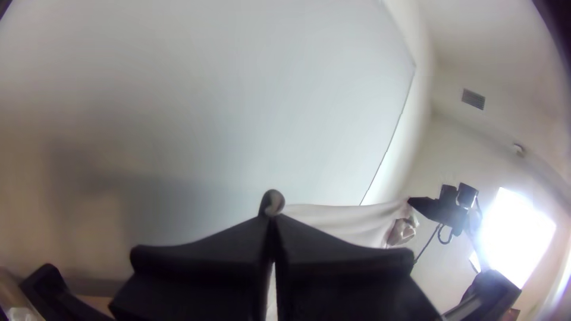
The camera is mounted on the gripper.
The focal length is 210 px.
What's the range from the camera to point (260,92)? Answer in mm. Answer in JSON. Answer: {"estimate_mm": 277}
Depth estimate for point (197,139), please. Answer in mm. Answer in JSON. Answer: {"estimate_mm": 242}
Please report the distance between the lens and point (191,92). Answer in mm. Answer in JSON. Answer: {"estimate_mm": 215}
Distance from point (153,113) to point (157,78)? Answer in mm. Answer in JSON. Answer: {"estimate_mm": 39}
